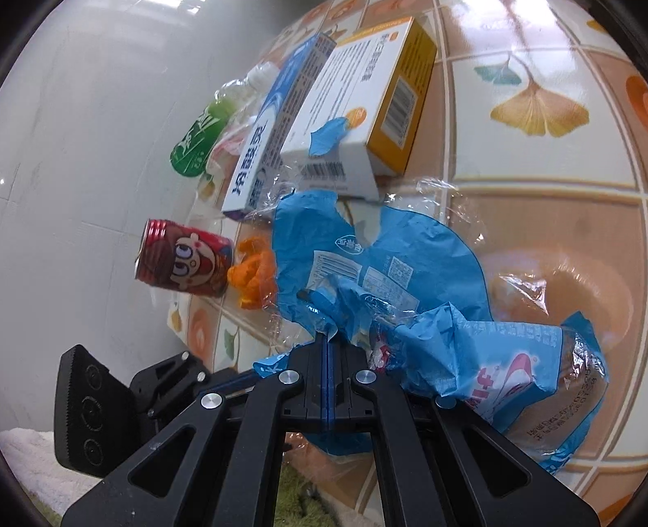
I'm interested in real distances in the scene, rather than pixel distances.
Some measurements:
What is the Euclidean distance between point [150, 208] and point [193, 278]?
~296 millimetres

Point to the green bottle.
[201, 137]

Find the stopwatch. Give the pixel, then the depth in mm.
I'd need a view that shows the stopwatch, and this one doesn't.

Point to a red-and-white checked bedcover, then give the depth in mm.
I can't tell, because I don't see any red-and-white checked bedcover.

